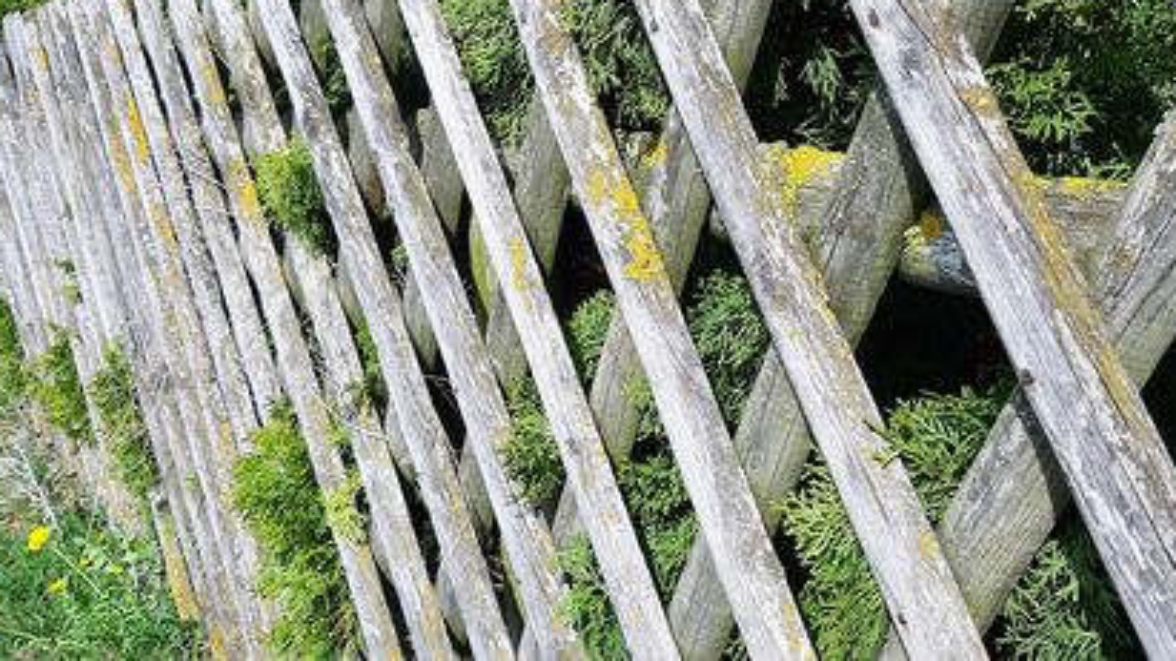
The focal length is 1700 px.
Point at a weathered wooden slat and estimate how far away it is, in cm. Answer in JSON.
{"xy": [164, 287], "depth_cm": 286.7}
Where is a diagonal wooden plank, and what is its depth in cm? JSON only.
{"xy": [153, 330], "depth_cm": 297.3}
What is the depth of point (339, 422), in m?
2.405
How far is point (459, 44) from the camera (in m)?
2.107
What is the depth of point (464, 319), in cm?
210.7
